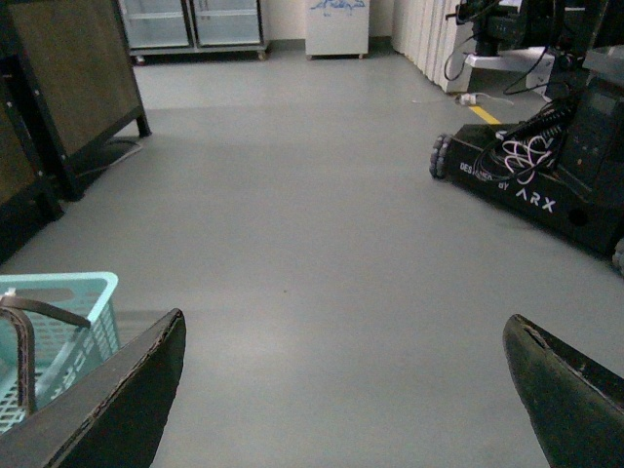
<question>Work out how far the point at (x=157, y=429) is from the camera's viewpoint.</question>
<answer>8.5 cm</answer>
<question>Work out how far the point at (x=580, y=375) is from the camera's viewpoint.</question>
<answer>7.4 cm</answer>
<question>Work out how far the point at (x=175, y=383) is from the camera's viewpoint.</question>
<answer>9.2 cm</answer>
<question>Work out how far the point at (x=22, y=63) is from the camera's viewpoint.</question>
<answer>113.0 cm</answer>
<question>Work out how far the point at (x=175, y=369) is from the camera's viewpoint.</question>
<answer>9.1 cm</answer>
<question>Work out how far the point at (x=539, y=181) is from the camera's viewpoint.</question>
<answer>102.8 cm</answer>
